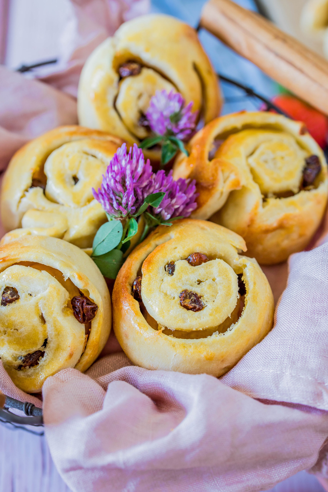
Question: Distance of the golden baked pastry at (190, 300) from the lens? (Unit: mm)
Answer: Close to 259 millimetres.

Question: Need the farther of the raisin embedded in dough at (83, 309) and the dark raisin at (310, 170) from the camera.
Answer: My answer is the dark raisin.

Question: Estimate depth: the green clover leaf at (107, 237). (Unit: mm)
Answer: Around 278 millimetres.

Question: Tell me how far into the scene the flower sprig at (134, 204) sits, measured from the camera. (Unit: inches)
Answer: Close to 10.8 inches.

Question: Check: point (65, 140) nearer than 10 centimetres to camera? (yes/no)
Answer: No

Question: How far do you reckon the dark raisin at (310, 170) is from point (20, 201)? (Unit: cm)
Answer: They're about 16.2 centimetres apart.

